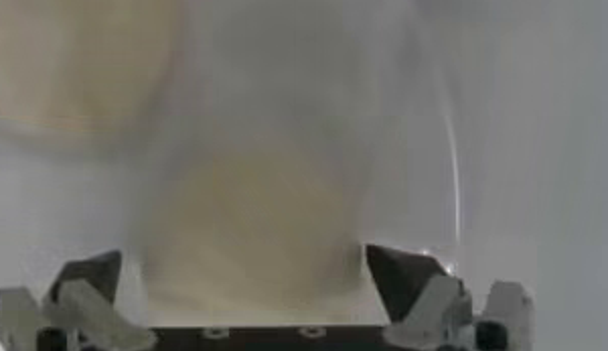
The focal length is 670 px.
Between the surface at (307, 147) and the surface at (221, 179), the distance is 33mm.
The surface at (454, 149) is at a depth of 253mm.
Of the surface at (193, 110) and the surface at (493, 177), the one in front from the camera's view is the surface at (193, 110).
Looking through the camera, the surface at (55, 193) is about 217mm away.
